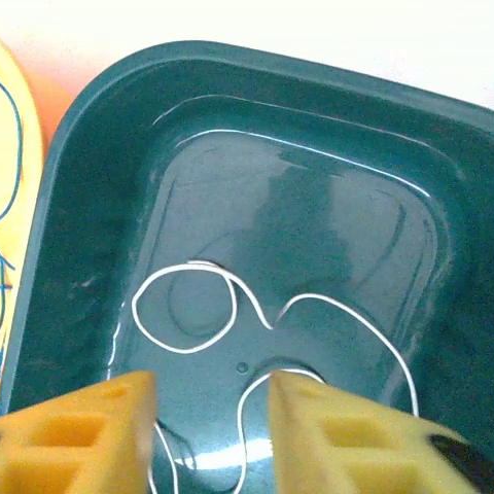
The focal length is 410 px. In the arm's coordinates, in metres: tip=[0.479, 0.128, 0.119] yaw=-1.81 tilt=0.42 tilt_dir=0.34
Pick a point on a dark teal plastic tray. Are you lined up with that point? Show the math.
Dark teal plastic tray: at (384, 196)
Spot straight below the gripper: (260, 297)
Error right in the picture ~ 0.050 m
Error up in the picture ~ 0.046 m
Picture right, in the arm's axes = (cos(yaw), sin(yaw)) = (cos(-1.81), sin(-1.81)) = (-0.237, -0.972)
Picture up, in the arm's axes = (-sin(yaw), cos(yaw)) = (0.972, -0.237)
Move = error right * picture right + error up * picture up = 0.050 * (-0.237, -0.972) + 0.046 * (0.972, -0.237) = (0.033, -0.060) m
Target = tip + move = (0.479, 0.128) + (0.033, -0.060) = (0.512, 0.068) m
Distance to move = sqrt(0.033**2 + (-0.060)**2) = 0.068 m
Lined up (within 0.02 m)? 0.068 >= 0.02, so no
